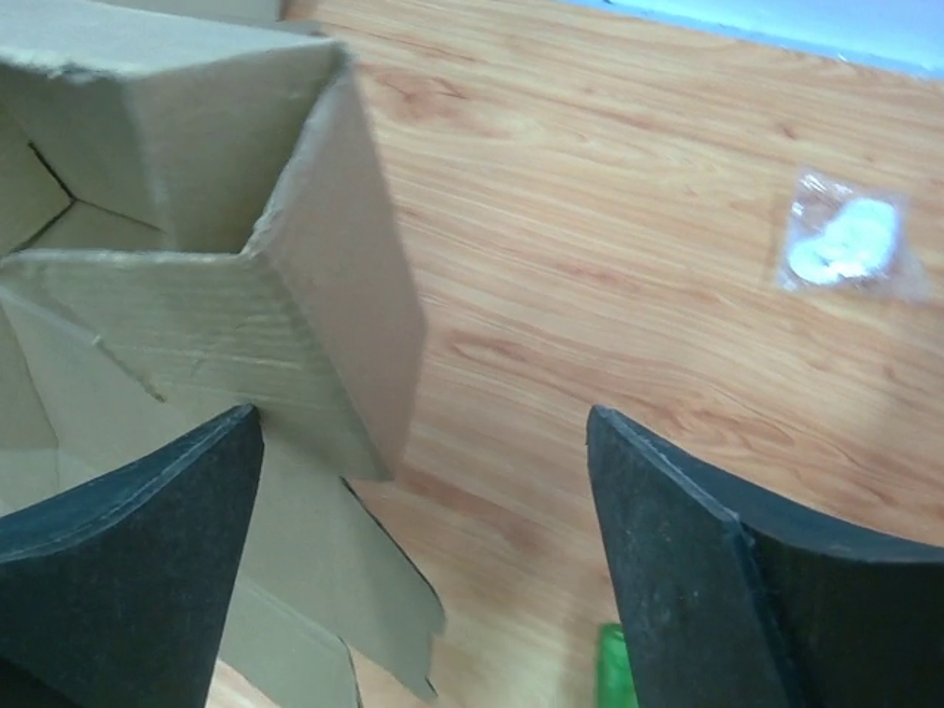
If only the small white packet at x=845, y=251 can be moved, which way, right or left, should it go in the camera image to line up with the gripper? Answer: Left
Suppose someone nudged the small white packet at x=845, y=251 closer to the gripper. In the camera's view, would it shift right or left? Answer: Left
